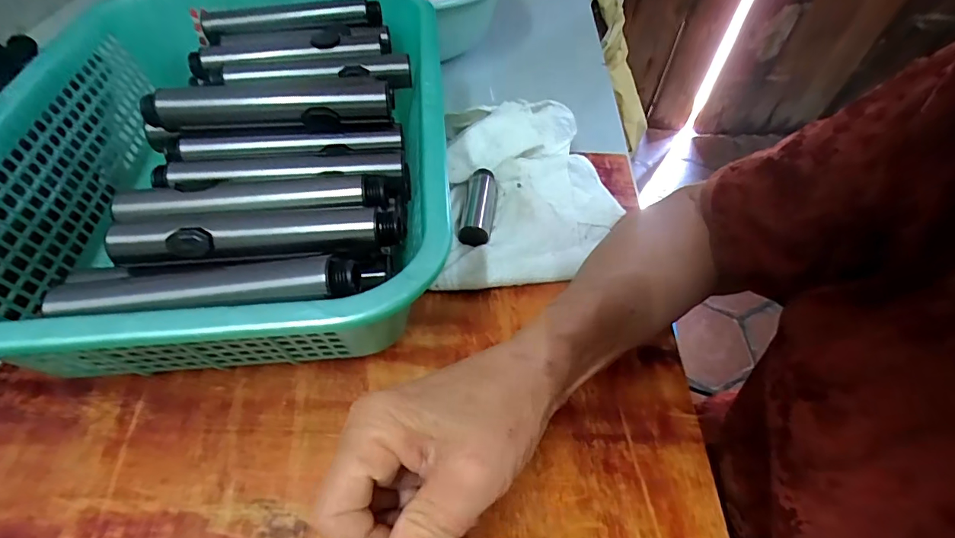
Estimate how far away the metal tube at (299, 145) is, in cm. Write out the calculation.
Endpoints: (168, 150), (403, 136)
Physical size ≈ 15.2 cm
Size in pixels = √((403 − 168)² + (150 − 136)²) = 235 px
Focal length ≈ 460 px
Depth = focal length × physical size / size in pixels = 460 × 15.2 / 235 = 29.8 cm
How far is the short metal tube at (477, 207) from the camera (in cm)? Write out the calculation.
Endpoints: (485, 168), (471, 246)
Physical size ≈ 6.7 cm
Size in pixels = √((485 − 471)² + (246 − 168)²) = 79 px
Depth = focal length × physical size / size in pixels = 460 × 6.7 / 79 = 39.0 cm
